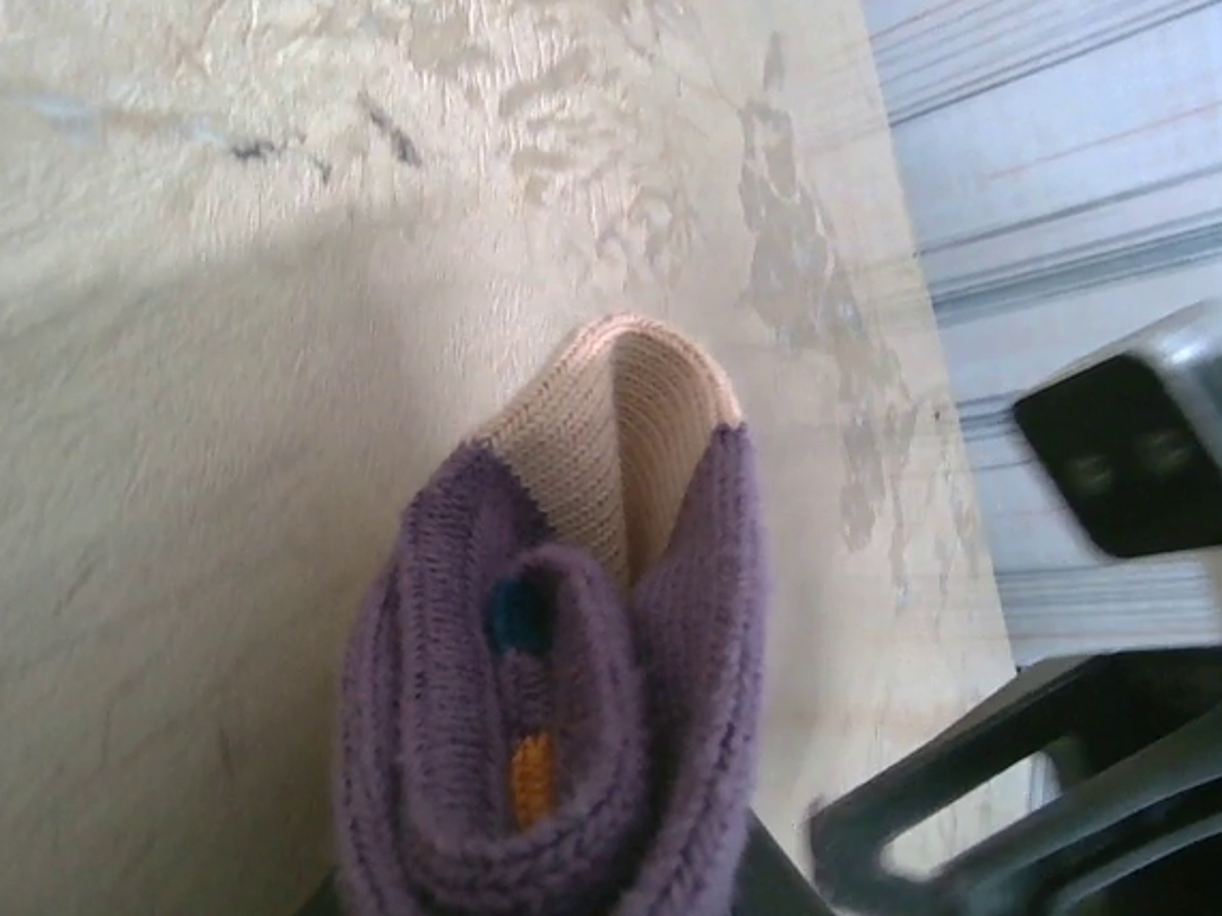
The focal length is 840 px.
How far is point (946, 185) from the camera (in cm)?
45.4
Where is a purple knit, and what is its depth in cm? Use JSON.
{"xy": [591, 908], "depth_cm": 5.9}
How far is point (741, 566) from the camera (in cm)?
7.3
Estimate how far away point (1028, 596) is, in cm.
52.0
